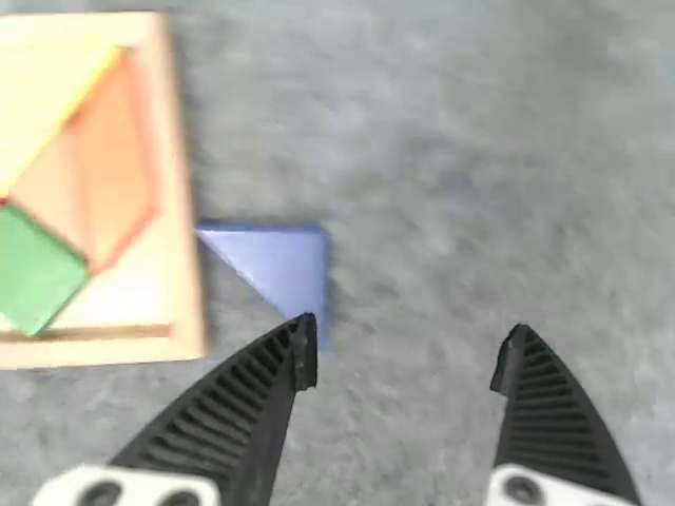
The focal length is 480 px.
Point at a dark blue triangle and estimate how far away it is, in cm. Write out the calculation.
Location: (276, 267)
Opposite edges: (258, 291), (318, 225)
Size in the image = √((318 − 258)² + (291 − 225)²) = 89 px
Real size ≈ 3.4 cm
Depth = focal length × real size / size in the image = 480 × 3.4 / 89 = 18.3 cm
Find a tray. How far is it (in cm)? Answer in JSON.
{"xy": [181, 221], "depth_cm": 17.4}
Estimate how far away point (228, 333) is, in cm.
19.1
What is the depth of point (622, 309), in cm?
20.1
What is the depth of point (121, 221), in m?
0.17
